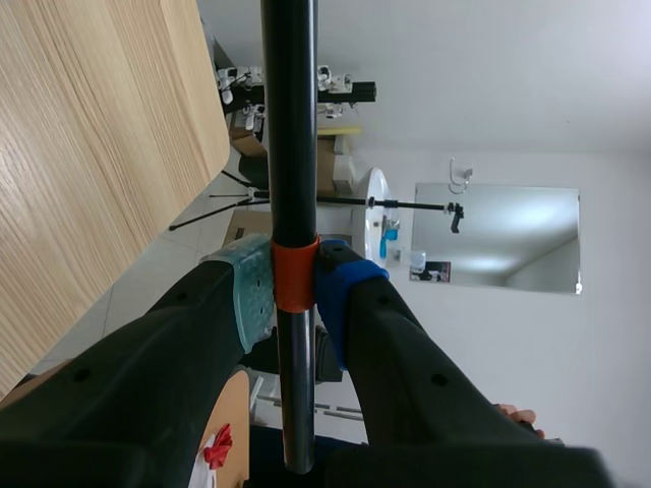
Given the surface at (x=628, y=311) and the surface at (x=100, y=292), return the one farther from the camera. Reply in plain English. The surface at (x=628, y=311) is the farther one.
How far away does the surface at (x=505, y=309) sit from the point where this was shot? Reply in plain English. Depth: 2.17 meters.
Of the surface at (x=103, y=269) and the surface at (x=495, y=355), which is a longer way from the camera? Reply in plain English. The surface at (x=495, y=355), I'd say.
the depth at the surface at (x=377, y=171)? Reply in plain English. Close to 2.08 meters.
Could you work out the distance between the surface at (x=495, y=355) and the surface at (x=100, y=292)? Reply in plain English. 2.16 meters
